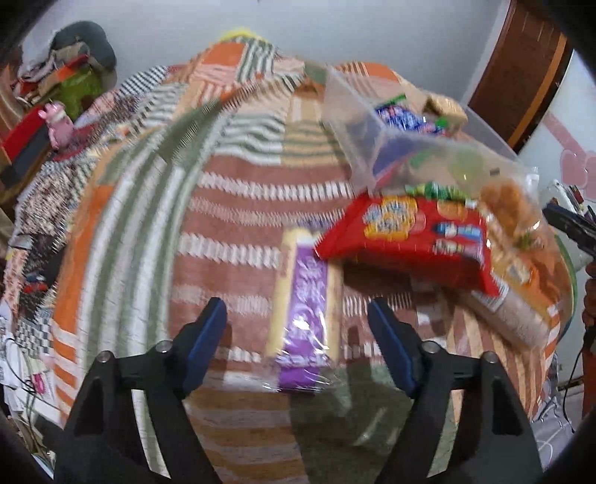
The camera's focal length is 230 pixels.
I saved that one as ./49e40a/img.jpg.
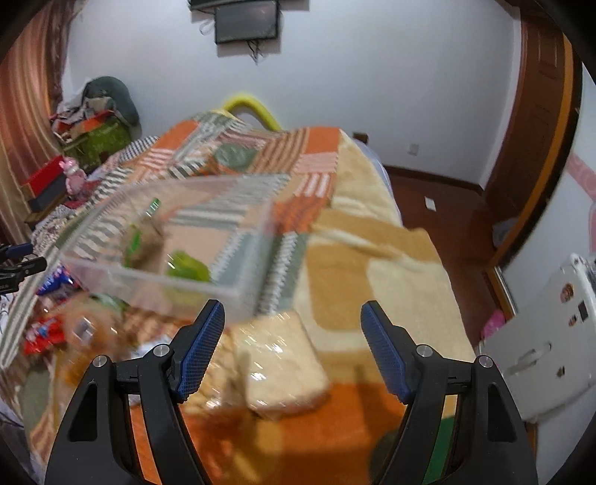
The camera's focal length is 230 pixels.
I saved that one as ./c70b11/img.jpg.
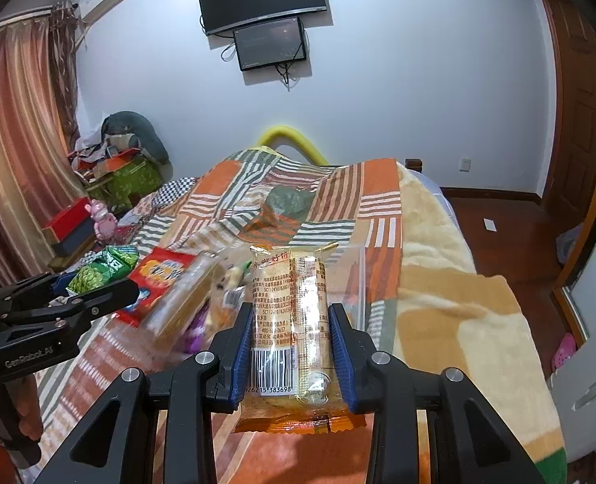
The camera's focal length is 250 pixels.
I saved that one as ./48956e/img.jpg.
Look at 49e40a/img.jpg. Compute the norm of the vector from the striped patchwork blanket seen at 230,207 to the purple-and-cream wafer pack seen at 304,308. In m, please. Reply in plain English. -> It comes to 0.11 m.
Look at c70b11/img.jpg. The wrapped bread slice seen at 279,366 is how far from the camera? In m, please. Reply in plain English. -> It's about 0.14 m away.
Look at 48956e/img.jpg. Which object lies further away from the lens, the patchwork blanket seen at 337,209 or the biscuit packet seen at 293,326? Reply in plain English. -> That's the patchwork blanket.
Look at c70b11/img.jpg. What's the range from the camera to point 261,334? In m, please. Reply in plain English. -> Estimated at 0.16 m.
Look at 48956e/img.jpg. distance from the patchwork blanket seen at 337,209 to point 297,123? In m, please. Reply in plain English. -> I'd say 1.08 m.
